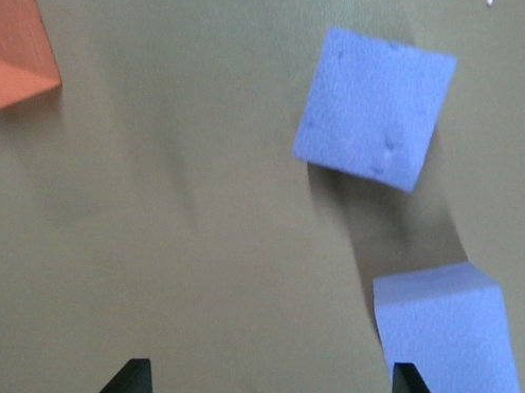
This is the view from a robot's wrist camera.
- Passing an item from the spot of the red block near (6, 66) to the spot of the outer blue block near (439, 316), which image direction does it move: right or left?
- Right.
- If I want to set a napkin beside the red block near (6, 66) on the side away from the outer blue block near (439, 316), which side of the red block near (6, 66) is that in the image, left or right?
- Left.
